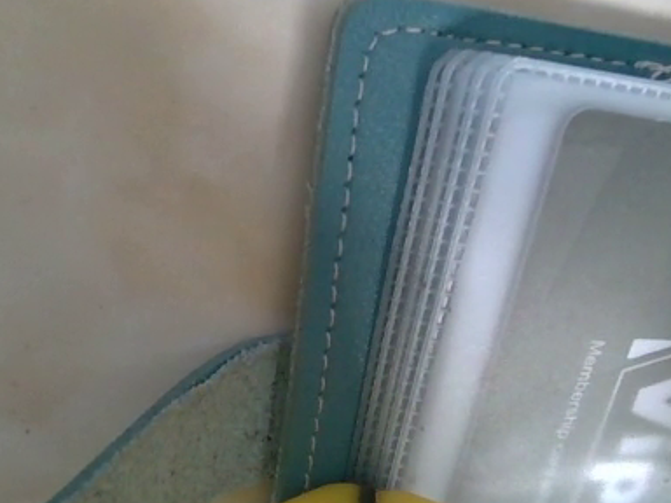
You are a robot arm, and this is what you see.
Compute the depth of the spot at (x=336, y=46) in camera coordinates. Measure in inches. Roughly is fine. Format: JSON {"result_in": 3}
So how far away from us is the spot at (x=434, y=252) in this picture (inches)? Roughly is fine. Format: JSON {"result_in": 3}
What distance separates the spot at (x=25, y=165) from the camera (inches)? Roughly is fine. Format: JSON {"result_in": 3}
